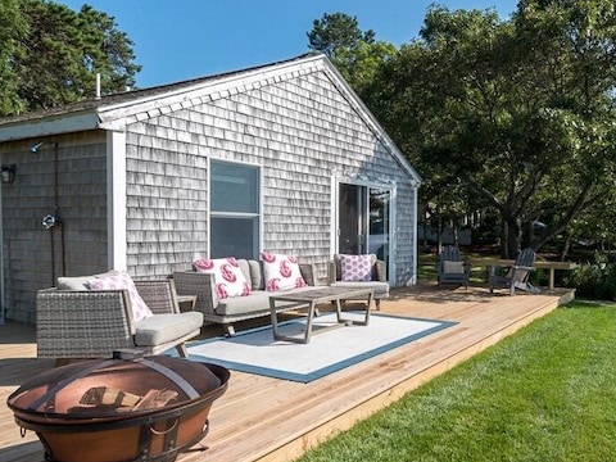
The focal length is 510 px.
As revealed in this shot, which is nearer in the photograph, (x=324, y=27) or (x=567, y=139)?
(x=567, y=139)

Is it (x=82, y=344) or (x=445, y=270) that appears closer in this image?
(x=82, y=344)

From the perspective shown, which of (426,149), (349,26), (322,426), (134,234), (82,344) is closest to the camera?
(322,426)

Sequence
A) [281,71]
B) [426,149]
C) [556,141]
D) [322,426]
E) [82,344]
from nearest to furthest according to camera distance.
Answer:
1. [322,426]
2. [82,344]
3. [281,71]
4. [556,141]
5. [426,149]

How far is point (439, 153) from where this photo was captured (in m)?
11.3

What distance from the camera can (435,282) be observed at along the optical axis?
11328 millimetres

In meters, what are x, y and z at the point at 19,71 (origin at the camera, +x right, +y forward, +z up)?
(-8.43, 14.91, 4.67)

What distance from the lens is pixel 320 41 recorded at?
3294 cm

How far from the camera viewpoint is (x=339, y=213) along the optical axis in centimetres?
868

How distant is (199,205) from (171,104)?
1.20 metres

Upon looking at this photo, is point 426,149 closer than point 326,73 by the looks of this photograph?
No

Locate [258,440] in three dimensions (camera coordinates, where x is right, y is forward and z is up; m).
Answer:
(-0.26, 2.66, -1.10)

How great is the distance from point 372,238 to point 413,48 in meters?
5.08

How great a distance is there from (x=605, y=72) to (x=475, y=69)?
2.44 meters

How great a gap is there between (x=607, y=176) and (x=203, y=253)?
22.3 ft

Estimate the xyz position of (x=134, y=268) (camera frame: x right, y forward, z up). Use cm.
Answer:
(-184, 538, -40)

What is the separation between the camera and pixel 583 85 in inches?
403

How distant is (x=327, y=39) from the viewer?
107 feet

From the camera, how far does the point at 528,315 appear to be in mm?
7239

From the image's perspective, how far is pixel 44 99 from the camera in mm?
15843

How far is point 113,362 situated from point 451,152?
32.4ft

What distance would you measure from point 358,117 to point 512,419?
21.5ft

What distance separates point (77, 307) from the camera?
12.0 feet
